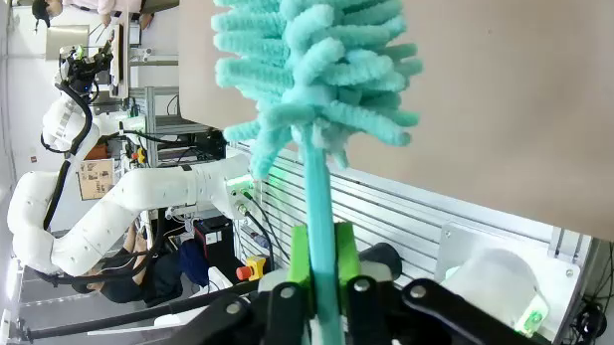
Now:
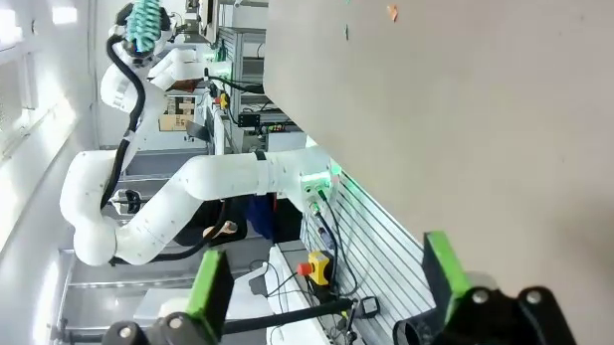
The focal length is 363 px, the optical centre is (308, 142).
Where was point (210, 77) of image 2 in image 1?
[125, 131]
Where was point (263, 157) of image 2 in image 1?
[189, 168]
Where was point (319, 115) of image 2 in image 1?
[236, 113]
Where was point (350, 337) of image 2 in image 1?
hidden
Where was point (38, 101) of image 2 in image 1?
out of view
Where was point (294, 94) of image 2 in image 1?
[210, 108]
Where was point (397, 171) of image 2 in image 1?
hidden
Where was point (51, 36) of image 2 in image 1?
out of view
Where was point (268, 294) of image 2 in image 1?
hidden
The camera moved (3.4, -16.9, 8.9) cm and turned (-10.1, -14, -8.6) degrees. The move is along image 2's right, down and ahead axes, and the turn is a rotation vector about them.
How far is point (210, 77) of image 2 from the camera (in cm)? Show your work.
In image 1: (125, 131)
Lens distortion: too large to triangulate
Depth: about 204.7 cm
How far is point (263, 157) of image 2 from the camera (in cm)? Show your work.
In image 1: (189, 168)
Lens distortion: small
With the camera's turn undone = (189, 168) rotated by (10.1, 14, 8.6) degrees = (283, 93)
Parallax in y = 93 - 157 = -64 px
Pixels from centre = 93 - 142 = -49 px
Depth = (focal length * move down - pixels from centre * move ahead) / parallax = (363 * (-16.9) - (-49) * 8.9) / (-64) = (-6134.7 - (-436.1)) / (-64) = -5698.6 / (-64) = 89.0 cm
